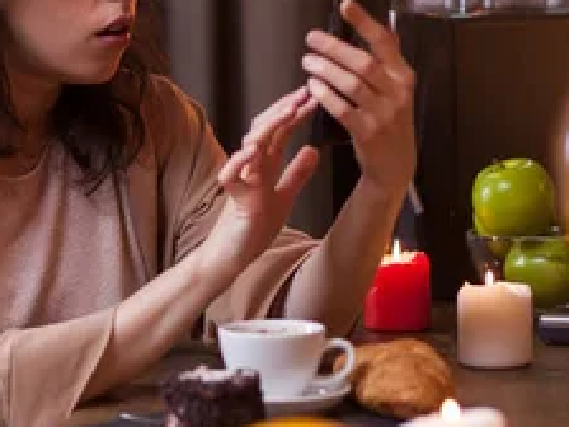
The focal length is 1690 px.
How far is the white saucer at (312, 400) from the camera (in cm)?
158.7
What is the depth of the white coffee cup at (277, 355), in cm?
161.4
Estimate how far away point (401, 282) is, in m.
2.11
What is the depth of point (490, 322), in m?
1.81
